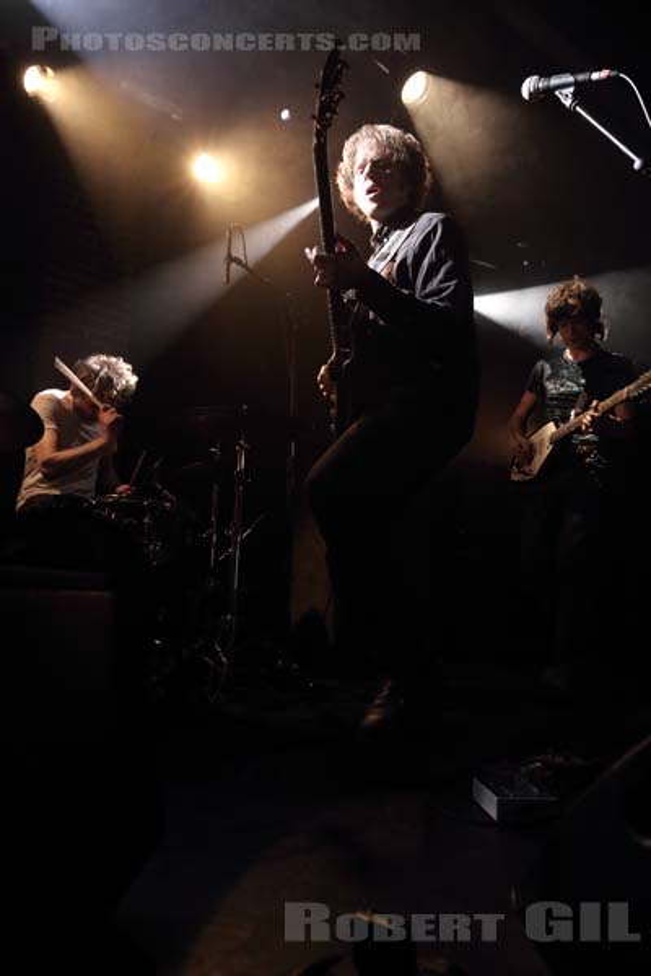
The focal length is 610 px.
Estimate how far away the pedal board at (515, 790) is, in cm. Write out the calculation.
Endpoints: (471, 797), (559, 797)
Physical span ~ 23.9 cm
Span in pixels = 559 - 471 = 88 px
Distance from the camera = focal length * physical span / span in pixels = 610 * 23.9 / 88 = 165.7 cm
